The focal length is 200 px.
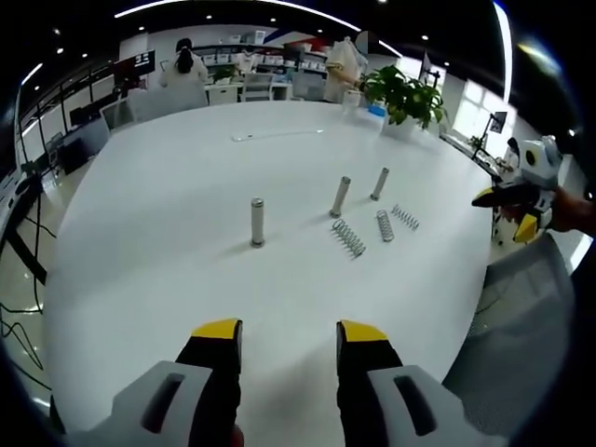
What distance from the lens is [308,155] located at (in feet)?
1.334

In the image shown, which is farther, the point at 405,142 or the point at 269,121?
the point at 405,142

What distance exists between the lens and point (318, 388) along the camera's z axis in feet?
0.395

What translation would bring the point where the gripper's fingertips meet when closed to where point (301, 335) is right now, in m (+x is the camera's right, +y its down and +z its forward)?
(0.004, 0.031, 0.038)

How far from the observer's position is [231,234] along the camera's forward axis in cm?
22.5

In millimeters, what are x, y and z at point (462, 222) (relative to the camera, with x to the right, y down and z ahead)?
(381, -23, 320)

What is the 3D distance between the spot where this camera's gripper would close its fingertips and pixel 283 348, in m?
0.049

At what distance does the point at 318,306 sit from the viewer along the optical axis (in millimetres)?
175

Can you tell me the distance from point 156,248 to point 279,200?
178mm

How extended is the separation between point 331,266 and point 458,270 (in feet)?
0.716

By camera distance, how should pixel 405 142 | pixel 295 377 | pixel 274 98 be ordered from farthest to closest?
pixel 274 98 → pixel 405 142 → pixel 295 377

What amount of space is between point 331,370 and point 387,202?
281 mm

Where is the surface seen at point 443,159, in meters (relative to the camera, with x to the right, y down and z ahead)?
(0.716, -0.344, 0.685)

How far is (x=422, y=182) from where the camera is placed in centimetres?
41.1

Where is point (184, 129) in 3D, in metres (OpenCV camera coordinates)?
(-0.349, -0.331, 0.504)

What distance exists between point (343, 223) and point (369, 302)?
0.114 meters

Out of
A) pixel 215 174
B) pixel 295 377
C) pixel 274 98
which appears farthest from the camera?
pixel 274 98

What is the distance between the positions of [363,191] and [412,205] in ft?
0.343

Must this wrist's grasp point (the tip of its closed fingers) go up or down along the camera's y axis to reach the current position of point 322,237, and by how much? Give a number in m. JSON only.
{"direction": "up", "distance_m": 0.052}

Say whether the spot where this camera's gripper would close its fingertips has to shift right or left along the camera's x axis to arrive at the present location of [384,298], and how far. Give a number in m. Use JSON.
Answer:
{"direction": "right", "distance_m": 0.094}

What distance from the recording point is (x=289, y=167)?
0.355 m

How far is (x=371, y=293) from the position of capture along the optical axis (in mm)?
189

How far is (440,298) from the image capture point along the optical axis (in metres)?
0.187

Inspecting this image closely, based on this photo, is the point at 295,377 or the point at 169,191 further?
the point at 169,191

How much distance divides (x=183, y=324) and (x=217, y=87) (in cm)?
300.0

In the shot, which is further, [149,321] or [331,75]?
[331,75]

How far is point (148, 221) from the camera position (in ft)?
0.727
